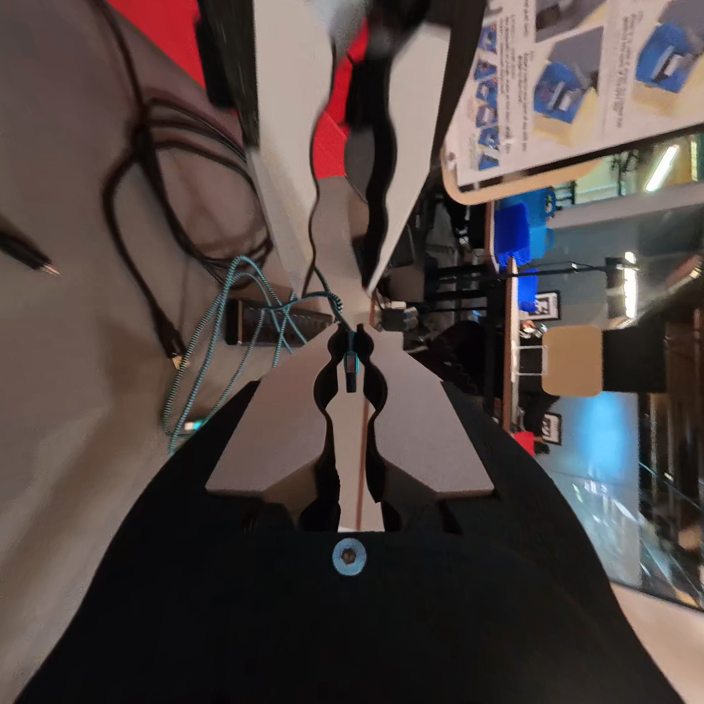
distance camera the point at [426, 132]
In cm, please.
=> 12.2
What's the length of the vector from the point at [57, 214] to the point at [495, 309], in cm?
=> 179.7
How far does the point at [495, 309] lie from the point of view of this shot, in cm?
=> 167.7
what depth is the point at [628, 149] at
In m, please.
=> 0.425
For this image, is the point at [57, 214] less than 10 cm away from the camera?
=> No.
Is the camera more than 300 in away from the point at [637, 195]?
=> No.
